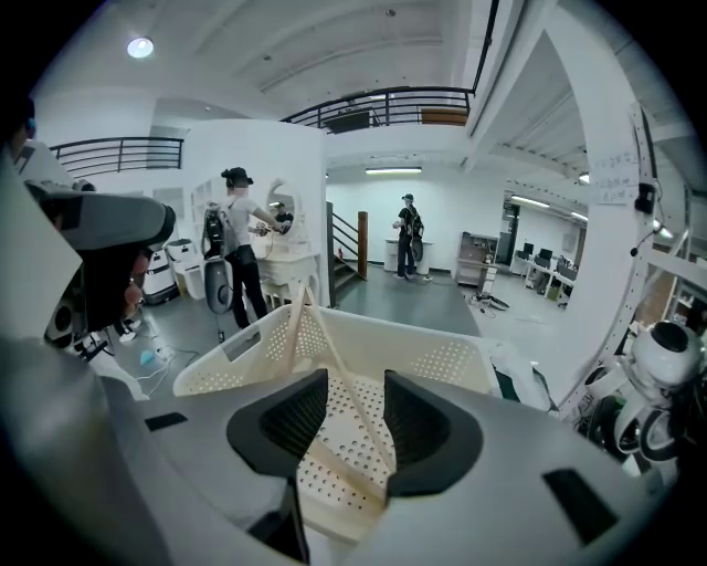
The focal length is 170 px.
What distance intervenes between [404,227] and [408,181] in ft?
4.835

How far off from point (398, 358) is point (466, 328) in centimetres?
201.6

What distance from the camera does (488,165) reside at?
2561 mm

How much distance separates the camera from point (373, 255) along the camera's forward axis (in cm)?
433.7

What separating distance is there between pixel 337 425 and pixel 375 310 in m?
2.013

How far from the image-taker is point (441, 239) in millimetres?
3602

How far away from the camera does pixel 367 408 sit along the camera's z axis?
0.861 ft

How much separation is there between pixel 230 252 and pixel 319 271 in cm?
92.1

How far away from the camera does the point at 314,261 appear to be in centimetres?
173.1

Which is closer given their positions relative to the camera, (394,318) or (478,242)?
(394,318)

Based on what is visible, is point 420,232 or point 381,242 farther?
point 381,242

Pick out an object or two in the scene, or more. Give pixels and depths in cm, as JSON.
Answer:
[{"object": "basket", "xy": [442, 356], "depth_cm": 24.7}]

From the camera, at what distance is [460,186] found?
3.018 m

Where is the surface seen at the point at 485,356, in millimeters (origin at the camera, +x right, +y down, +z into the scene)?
(183, 94, 187)

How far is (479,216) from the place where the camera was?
3093 millimetres

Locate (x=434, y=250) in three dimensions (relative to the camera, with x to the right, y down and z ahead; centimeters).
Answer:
(194.9, -92.8, 375.5)

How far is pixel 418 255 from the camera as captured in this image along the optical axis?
9.879 ft
